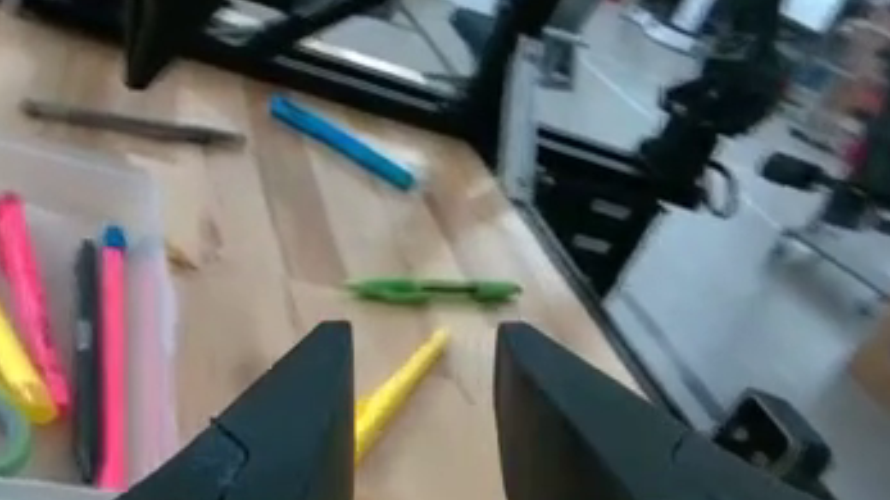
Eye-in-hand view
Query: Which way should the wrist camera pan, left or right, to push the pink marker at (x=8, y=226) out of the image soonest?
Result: Right.
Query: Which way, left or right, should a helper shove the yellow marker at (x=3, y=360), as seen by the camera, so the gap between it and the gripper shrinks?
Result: Right.
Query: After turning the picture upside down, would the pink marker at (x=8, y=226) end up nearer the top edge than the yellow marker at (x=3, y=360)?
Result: No.
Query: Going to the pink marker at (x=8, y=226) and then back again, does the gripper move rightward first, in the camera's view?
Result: No.
